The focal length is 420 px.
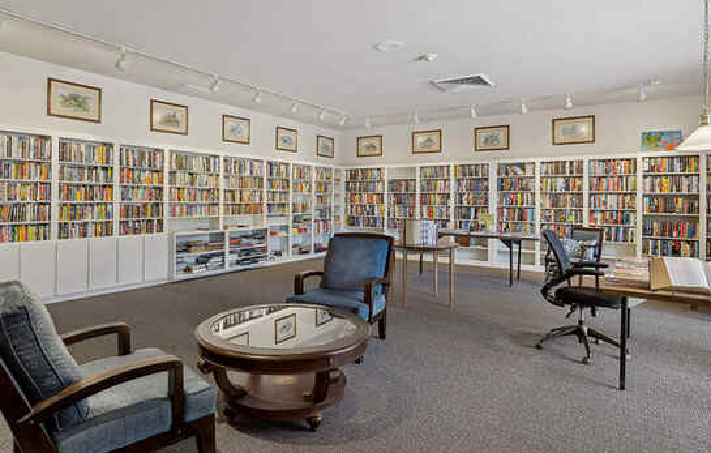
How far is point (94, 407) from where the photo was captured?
5.50ft

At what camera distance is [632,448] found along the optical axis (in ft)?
7.59

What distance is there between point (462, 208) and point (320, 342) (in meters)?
6.59

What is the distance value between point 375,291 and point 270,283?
283 centimetres

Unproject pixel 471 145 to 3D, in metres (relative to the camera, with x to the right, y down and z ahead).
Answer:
(2.32, -1.64, 8.49)

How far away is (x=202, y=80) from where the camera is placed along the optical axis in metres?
5.73

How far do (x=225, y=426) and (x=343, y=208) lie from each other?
759 cm

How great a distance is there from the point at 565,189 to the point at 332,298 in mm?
5579

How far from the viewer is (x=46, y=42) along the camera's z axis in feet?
14.0

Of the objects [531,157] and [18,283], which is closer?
[18,283]

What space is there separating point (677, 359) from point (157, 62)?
20.0ft

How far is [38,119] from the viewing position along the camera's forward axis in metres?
4.90

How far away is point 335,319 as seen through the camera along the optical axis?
9.13 feet

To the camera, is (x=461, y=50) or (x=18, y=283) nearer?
(x=18, y=283)

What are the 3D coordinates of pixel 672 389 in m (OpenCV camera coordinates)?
(2.16, 1.11, 3.03)

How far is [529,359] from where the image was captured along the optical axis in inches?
138

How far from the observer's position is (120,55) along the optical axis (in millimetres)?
4452

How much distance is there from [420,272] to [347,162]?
12.8 feet

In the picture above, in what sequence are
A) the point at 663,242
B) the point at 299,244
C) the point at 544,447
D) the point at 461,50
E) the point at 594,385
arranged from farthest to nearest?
the point at 299,244 > the point at 663,242 > the point at 461,50 > the point at 594,385 > the point at 544,447

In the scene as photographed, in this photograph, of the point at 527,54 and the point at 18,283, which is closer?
the point at 18,283

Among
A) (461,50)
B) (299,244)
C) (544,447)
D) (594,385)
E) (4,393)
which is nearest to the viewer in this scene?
(4,393)

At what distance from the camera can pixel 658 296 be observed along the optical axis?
270 centimetres

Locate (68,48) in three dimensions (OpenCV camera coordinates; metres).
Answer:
(-3.24, -2.00, 4.44)
